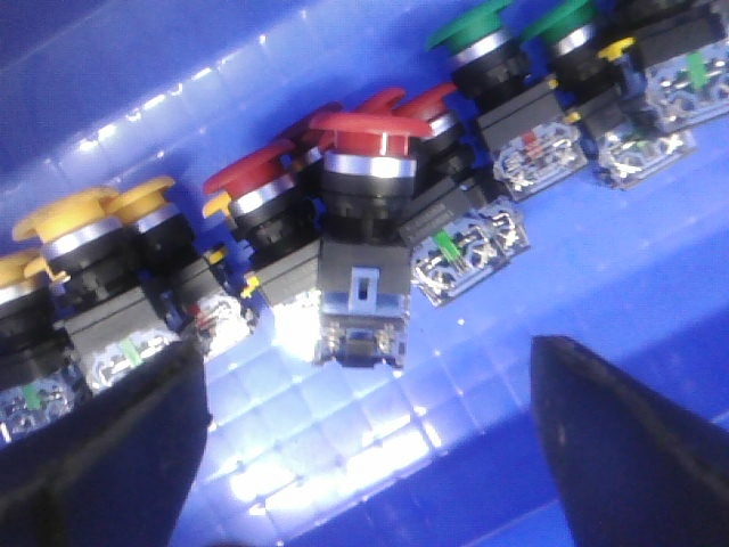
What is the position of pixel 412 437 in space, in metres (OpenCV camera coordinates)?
(0.023, 0.091, 0.271)

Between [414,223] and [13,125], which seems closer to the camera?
[414,223]

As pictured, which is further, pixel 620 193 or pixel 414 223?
pixel 620 193

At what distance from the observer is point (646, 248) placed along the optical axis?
0.256 m

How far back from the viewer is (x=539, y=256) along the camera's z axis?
0.849 feet

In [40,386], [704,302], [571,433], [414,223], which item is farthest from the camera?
[704,302]

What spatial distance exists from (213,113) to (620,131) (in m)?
0.173

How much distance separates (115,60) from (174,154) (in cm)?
4.7

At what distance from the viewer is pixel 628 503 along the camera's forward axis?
8.0cm

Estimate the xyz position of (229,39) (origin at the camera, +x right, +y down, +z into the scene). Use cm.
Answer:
(-6.0, -9.3, 24.9)

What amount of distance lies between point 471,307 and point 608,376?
0.174 metres

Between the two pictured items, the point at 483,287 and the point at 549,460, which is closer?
the point at 549,460

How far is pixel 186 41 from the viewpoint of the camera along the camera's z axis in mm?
249

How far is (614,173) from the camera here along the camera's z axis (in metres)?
0.229

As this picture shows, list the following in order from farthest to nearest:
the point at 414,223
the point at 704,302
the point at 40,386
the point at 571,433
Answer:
the point at 704,302, the point at 40,386, the point at 414,223, the point at 571,433

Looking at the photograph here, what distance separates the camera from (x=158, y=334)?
0.207m

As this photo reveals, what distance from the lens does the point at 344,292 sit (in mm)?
171

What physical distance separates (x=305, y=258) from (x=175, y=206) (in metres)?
0.071

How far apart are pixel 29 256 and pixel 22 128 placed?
0.208 feet

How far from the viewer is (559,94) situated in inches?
9.05

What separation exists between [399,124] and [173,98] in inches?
5.35

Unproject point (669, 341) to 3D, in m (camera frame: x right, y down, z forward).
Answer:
(0.140, 0.043, 0.260)

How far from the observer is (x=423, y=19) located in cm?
24.6
